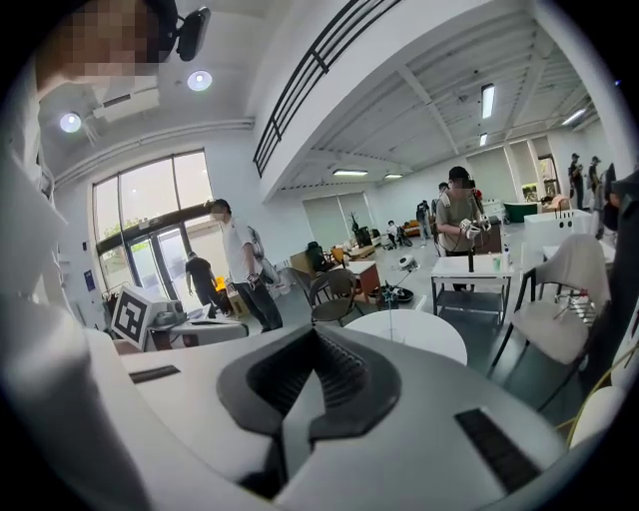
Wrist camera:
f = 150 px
Estimate the camera's range to the surface at (271, 146). -> Around 2.94 m.
Distance between the surface at (292, 117) and the surface at (430, 240) please -> Around 5.37 m.
Does the surface at (323, 112) appear deeper in the image than the surface at (383, 244)? -> No.
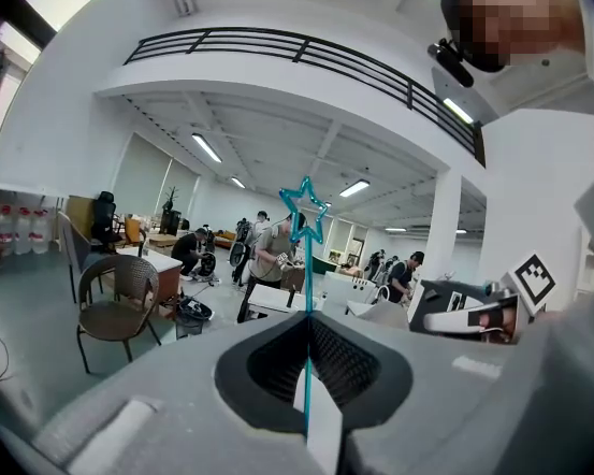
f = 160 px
Estimate the camera's range to the surface at (443, 246). -> Around 1.40 m.
Distance between the surface at (443, 246) and the surface at (193, 183) please -> Around 6.60 m.
Does the surface at (283, 181) appear deeper in the image than the surface at (316, 116)? -> Yes.
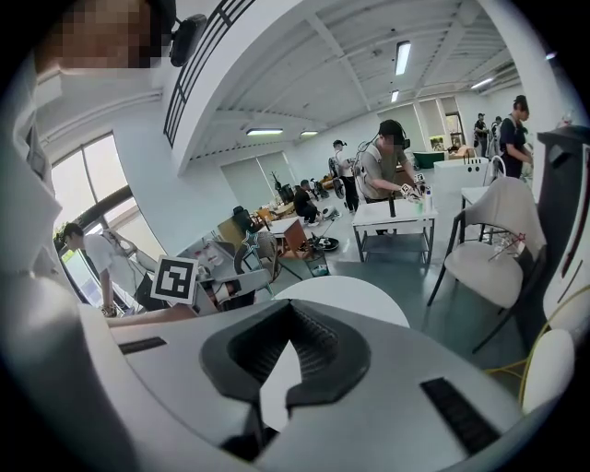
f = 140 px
Estimate the camera's range to the surface at (205, 161). -> Around 3.41 m.
Distance between the surface at (283, 148) and the surface at (256, 101) please -> Around 3.51 m.
Does the surface at (372, 248) appear deeper in the image than the surface at (311, 206)? -> No.
